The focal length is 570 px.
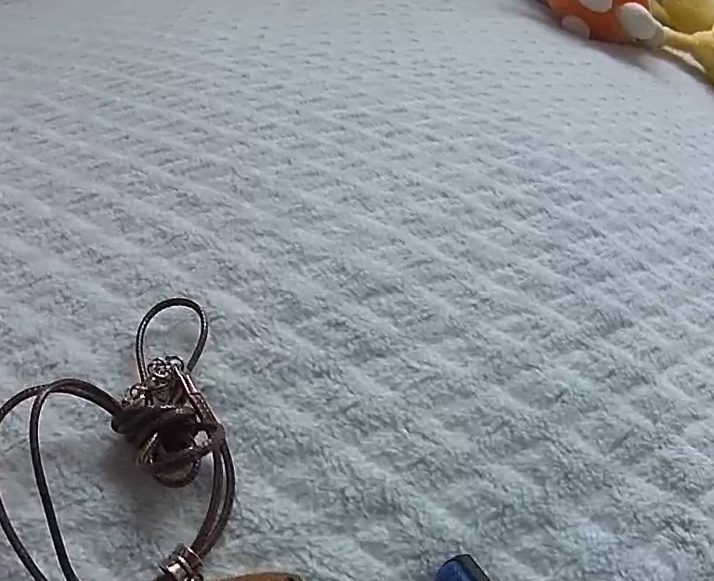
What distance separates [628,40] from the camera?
0.456m

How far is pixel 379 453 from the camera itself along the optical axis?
0.126 m

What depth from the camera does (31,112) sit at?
0.740 ft

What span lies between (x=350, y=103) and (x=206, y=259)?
4.82 inches

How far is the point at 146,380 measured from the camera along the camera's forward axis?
4.75 inches

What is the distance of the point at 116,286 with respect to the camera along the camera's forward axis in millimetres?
150

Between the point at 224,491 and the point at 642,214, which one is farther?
the point at 642,214

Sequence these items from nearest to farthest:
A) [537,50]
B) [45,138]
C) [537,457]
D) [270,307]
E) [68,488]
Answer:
[68,488] < [537,457] < [270,307] < [45,138] < [537,50]

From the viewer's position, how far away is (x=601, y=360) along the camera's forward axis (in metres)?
0.158

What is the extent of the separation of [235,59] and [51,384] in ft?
0.703

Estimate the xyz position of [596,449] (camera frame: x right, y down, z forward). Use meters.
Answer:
(0.064, 0.037, 0.136)

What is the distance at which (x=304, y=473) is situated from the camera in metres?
0.119

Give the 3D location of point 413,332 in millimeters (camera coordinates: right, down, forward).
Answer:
(15, 11, 153)

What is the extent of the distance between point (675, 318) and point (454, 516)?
11.9 centimetres

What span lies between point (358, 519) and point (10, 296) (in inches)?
4.53

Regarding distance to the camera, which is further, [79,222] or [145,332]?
[79,222]

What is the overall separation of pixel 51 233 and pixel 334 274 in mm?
91

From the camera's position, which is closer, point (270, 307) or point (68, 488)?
point (68, 488)

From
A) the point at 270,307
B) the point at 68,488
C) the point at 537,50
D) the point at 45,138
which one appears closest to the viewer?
the point at 68,488

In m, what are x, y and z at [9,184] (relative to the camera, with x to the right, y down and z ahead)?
(-0.125, -0.045, 0.182)

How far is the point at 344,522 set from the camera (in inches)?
4.43

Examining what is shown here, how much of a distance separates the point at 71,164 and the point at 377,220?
116 mm

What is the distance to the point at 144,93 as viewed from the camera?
0.242 m
